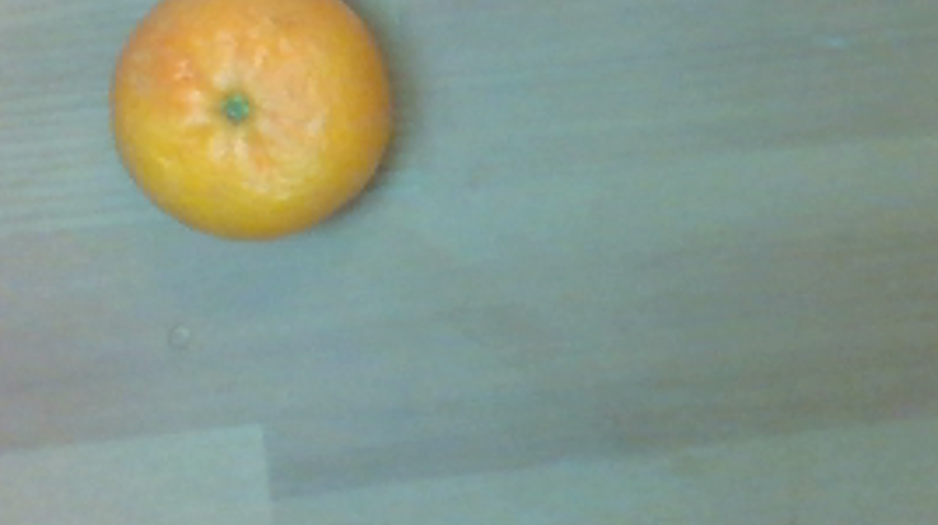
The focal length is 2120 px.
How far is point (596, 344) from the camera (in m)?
0.437
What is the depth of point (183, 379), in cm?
43.9
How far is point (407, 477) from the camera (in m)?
0.436
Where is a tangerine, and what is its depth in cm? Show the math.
Pixel: (253, 120)
Edges: (113, 103), (390, 103)
Size in the image = 390 - 113 = 277 px
True size ≈ 5.3 cm
Depth = focal length · true size / size in the image = 2120 · 5.3 / 277 = 40.6 cm
